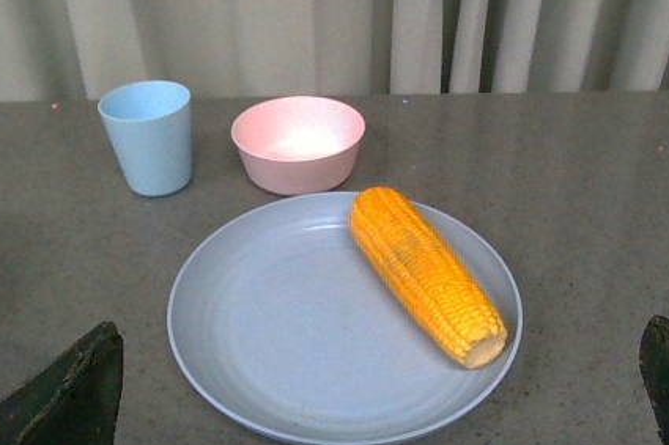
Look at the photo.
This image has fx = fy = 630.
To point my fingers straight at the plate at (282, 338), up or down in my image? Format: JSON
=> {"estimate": "down"}
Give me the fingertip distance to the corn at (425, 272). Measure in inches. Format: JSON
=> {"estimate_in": 11.9}
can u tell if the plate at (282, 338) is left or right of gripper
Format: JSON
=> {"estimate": "left"}
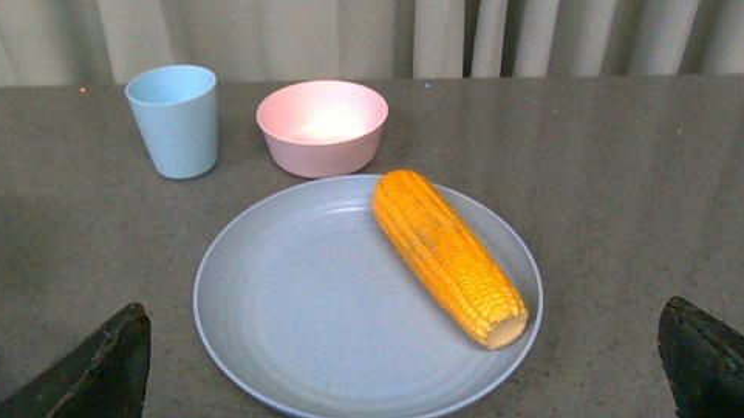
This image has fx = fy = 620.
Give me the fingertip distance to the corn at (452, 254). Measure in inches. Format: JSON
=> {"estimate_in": 11.8}
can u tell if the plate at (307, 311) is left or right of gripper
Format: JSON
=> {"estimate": "left"}
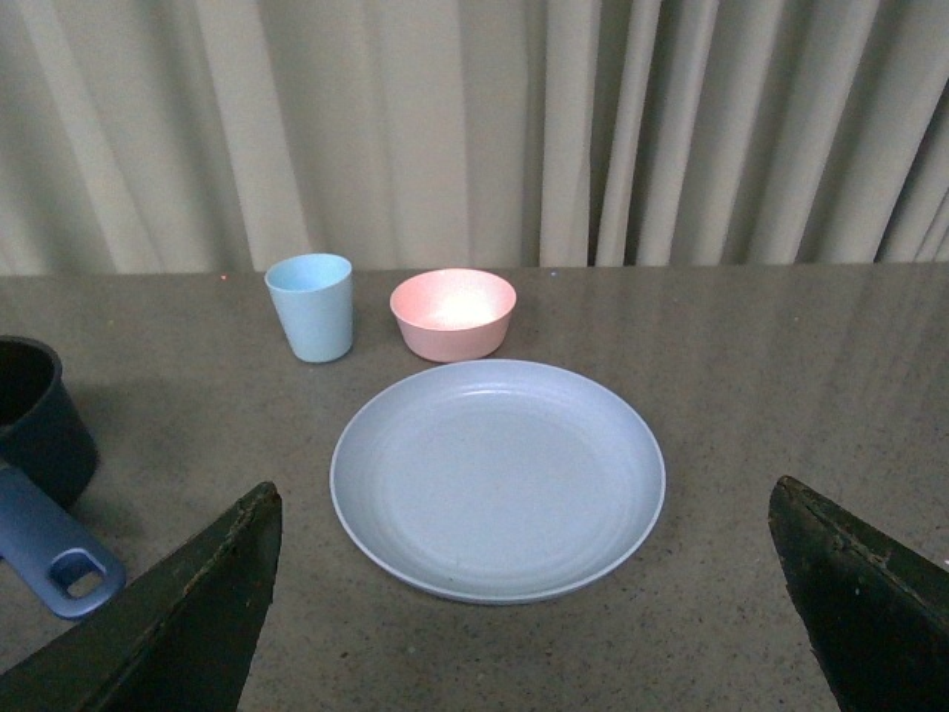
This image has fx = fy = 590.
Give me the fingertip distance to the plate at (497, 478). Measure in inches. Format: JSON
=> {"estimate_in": 12.8}
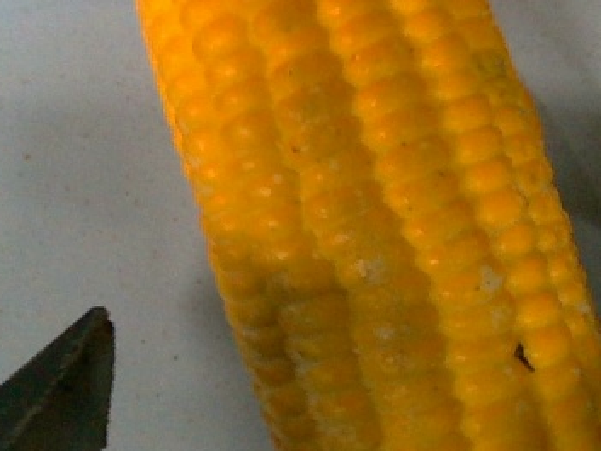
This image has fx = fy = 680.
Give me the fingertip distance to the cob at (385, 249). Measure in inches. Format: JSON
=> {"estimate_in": 1.1}
